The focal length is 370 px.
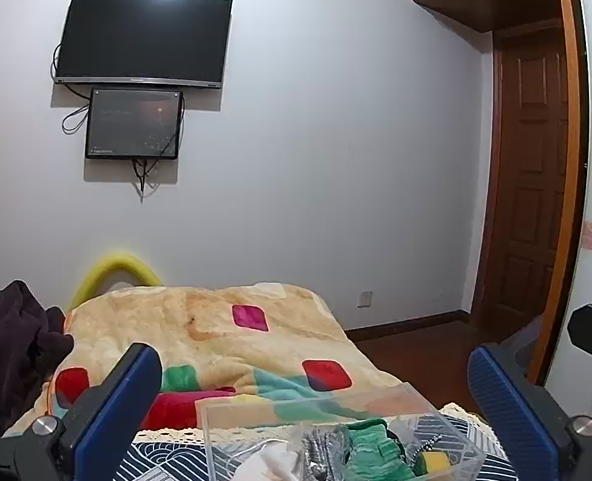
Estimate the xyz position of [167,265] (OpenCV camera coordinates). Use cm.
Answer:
(-56.1, 11.0, 155.5)

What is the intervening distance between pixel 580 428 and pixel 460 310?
8.430 feet

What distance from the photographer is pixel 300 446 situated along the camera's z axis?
0.306m

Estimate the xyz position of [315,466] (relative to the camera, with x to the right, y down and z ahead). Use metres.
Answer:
(0.014, 0.187, 0.268)

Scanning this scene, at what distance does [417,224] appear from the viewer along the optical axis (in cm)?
205.6

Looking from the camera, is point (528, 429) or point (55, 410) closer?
point (528, 429)

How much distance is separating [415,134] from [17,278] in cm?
211.3

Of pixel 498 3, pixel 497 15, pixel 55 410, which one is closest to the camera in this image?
pixel 55 410

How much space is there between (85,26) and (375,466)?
1.649 meters

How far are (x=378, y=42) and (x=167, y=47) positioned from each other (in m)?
1.081

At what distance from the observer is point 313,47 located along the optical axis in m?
1.613

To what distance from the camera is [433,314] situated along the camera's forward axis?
2.275 meters

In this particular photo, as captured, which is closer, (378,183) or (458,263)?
(378,183)

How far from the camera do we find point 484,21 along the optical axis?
181.4 centimetres

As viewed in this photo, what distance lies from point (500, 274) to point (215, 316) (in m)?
1.872

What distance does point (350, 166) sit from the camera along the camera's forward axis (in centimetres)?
181.3

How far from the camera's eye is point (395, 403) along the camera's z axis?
423 mm

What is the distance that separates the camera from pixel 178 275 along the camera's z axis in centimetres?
158.3

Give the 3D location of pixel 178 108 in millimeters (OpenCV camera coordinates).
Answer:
(-473, -526, 1376)

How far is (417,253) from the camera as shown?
2.101 m

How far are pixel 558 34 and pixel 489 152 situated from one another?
0.902 meters

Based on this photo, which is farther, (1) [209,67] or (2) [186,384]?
(1) [209,67]

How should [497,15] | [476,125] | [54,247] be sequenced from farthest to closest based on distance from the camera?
[476,125]
[497,15]
[54,247]
